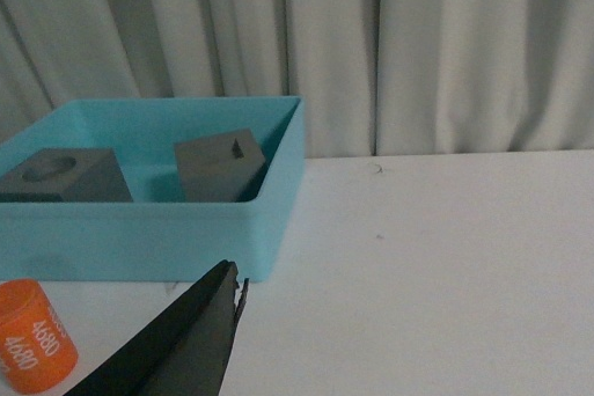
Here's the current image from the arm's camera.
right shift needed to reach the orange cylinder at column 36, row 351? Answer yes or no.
no

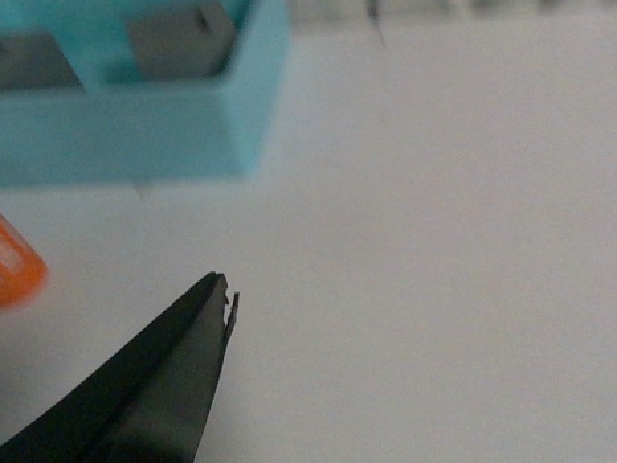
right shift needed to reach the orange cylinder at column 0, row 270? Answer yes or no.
no

